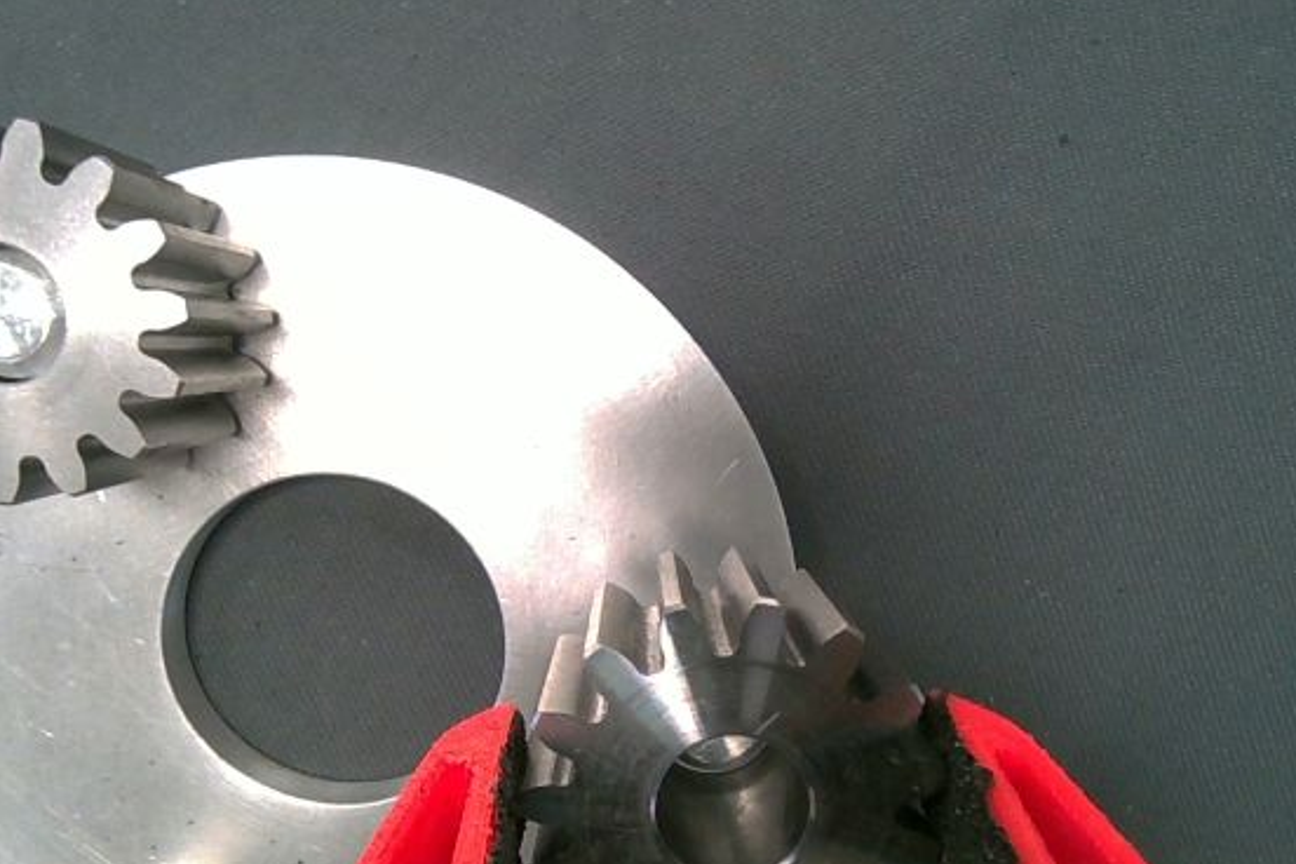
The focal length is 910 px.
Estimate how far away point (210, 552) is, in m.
0.134
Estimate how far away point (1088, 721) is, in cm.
14.5
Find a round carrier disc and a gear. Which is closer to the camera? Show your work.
Round carrier disc: at (466, 358), depth ≈ 12.4 cm
Gear: at (64, 318), depth ≈ 9.6 cm
Depths: 9.6 < 12.4
Answer: gear
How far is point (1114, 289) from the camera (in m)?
0.132
